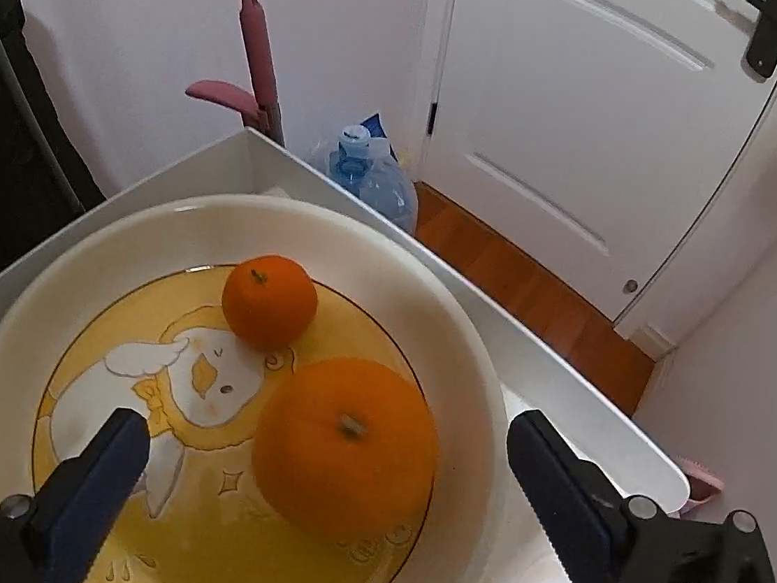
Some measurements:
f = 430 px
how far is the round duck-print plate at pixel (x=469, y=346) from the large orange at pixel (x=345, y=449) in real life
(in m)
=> About 0.059m
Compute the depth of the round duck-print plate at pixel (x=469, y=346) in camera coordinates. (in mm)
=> About 137mm
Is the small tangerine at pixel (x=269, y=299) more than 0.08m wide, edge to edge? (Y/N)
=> N
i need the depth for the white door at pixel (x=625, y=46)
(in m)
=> About 0.596m
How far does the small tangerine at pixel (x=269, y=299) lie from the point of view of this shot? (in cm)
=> About 14.8cm
